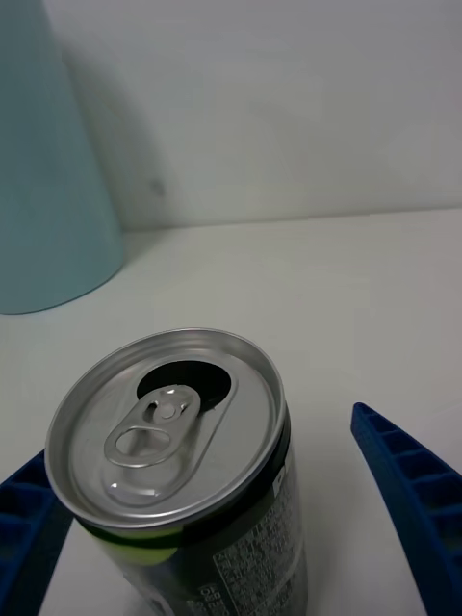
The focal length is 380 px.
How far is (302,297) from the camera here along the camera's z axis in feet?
0.94

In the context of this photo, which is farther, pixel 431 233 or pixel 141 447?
pixel 431 233

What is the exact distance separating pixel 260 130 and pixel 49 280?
24.2cm

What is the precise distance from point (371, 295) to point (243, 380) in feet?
0.69

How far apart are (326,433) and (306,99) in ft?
0.98

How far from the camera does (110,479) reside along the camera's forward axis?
7.4 cm

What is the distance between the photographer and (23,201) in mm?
291

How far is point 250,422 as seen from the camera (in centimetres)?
7.9

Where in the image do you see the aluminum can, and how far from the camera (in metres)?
(177,462), 0.075 metres

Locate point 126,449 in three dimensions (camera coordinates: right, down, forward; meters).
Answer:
(-0.021, 0.029, 0.079)

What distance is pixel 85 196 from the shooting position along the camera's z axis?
32.9cm

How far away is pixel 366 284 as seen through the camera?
0.29 meters

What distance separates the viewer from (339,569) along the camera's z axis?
0.14 m

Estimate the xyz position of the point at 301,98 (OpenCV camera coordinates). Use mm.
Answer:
(68, -194, 343)

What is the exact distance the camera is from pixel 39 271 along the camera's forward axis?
0.32m

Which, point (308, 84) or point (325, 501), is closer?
point (325, 501)

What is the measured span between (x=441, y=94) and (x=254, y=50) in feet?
0.54

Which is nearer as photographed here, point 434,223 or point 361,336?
point 361,336
